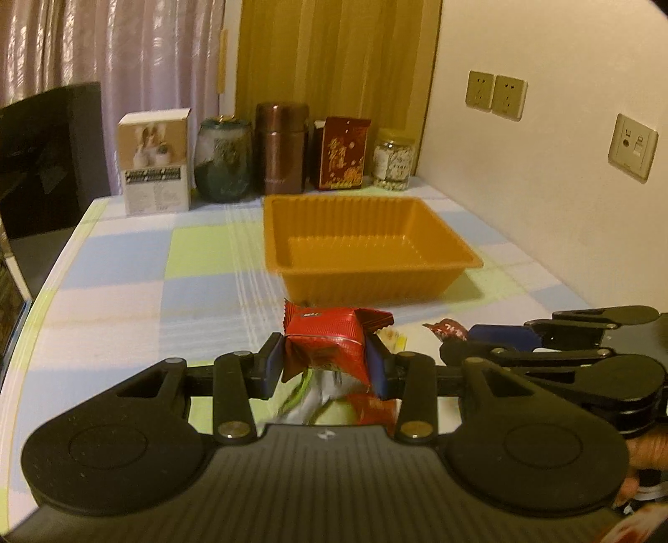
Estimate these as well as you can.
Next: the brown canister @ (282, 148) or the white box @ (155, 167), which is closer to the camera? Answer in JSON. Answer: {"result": "white box"}
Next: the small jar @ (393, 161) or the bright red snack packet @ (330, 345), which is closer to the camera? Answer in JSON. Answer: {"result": "bright red snack packet"}
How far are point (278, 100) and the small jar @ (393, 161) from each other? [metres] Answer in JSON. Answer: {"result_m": 0.294}
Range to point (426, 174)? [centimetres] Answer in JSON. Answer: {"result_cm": 81.1}
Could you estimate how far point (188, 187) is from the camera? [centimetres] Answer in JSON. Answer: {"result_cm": 52.2}
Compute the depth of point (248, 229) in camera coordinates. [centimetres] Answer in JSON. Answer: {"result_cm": 51.0}
